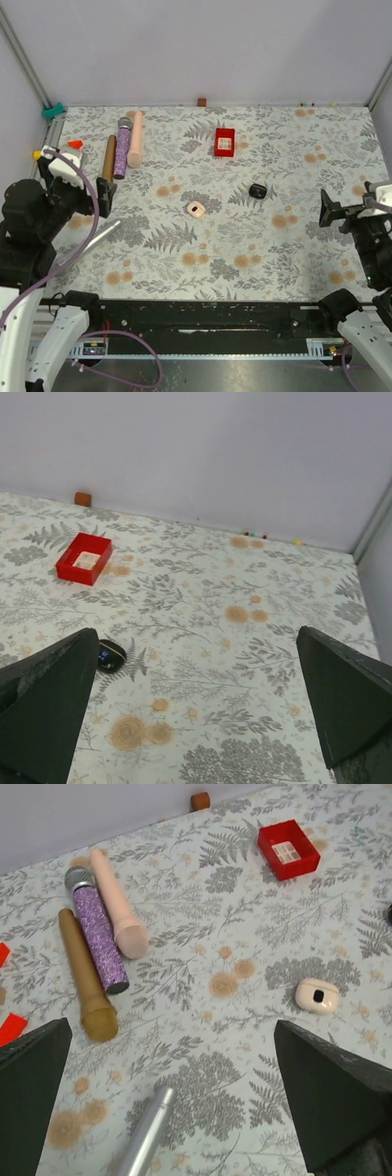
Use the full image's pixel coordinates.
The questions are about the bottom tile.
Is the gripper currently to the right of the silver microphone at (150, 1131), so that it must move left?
Yep.

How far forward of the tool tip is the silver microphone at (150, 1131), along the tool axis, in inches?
1.7 inches more.

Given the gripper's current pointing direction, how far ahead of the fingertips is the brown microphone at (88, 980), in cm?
23.4 centimetres from the fingertips.

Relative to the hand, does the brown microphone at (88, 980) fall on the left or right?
That's left.

